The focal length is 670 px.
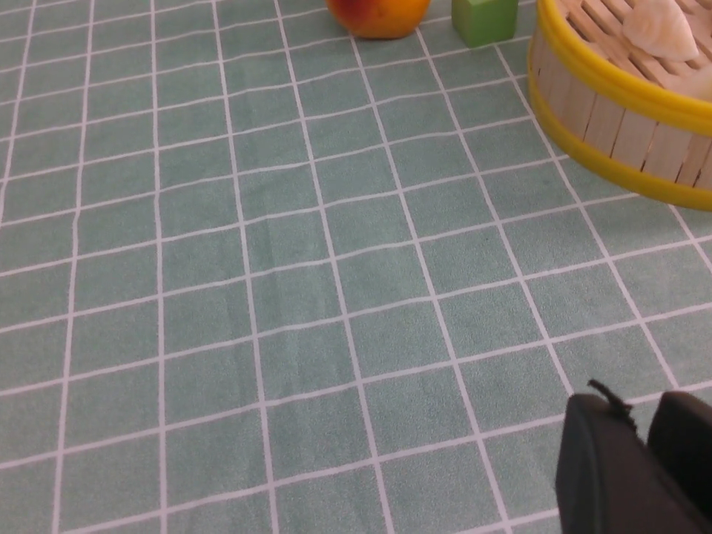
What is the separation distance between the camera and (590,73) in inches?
13.80

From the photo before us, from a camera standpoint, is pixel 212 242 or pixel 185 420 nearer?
pixel 185 420

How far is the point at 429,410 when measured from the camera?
0.315 metres

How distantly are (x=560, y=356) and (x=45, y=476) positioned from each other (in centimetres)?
25.1

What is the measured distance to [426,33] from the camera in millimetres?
492

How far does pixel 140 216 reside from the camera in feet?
1.351

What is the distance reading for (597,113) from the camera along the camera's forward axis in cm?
36.1

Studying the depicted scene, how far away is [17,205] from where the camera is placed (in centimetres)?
43.0

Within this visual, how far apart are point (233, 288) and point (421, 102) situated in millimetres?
180

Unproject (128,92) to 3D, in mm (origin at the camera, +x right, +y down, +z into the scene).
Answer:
(-163, -125, 487)

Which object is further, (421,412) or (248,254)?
(248,254)

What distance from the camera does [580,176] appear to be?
0.392 metres

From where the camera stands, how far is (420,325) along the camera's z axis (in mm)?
342

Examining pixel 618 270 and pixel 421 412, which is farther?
pixel 618 270

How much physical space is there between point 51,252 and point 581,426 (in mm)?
370

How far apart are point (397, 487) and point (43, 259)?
0.819 ft

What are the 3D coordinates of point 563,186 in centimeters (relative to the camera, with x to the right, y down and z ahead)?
(12.1, -4.7, 38.9)

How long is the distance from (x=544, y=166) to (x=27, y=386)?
1.019 feet

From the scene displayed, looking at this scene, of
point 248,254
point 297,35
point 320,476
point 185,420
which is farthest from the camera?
point 297,35

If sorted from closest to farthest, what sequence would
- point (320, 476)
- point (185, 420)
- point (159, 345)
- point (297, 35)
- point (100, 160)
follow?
point (320, 476)
point (185, 420)
point (159, 345)
point (100, 160)
point (297, 35)

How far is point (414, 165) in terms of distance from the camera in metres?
0.412

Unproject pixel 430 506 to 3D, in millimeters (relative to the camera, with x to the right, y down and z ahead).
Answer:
(32, 103, 287)

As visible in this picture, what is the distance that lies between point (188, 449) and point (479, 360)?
14.5cm
